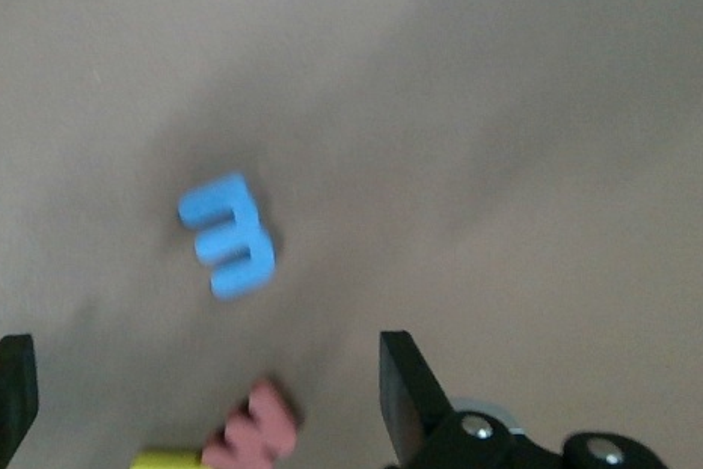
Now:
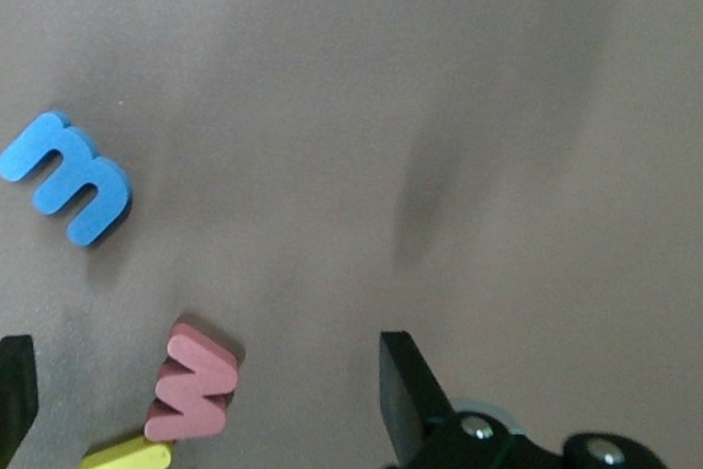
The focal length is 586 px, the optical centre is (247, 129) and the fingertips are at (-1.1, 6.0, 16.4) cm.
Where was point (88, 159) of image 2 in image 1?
[254, 226]
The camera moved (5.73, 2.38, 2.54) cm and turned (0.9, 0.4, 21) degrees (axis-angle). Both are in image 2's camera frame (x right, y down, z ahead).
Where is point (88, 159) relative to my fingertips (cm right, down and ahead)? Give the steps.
In image 1: (254, 226)
Lens distortion: small
Without the rotation = (254, 226) rotated by (-0.9, -0.4, -21) degrees = (286, 227)
Shift in x = 286 − 88 = 198 px
Pixels from centre = 286 − 247 = 39 px
Depth = (focal length × move right − pixels from centre × move ahead) ÷ shift = (586 × 5.73 − 39 × 2.54) ÷ 198 = (3357.78 − 99.06) ÷ 198 = 3258.72 ÷ 198 = 16.5 cm
Right of the camera = (x − centre x) × depth ÷ focal length = (88 − 247) × 16.5 ÷ 586 = -4.5 cm
Down from the camera = (y − centre y) × depth ÷ focal length = (159 − 129) × 16.5 ÷ 586 = 0.8 cm
From the fingertips = (right, down, depth) − fingertips = (-4.5, 0.8, 16.5) − (-1.1, 6.0, 16.4) = (-3.4, -5.2, 0.1) cm
Would the fingertips close on that exact spot? no
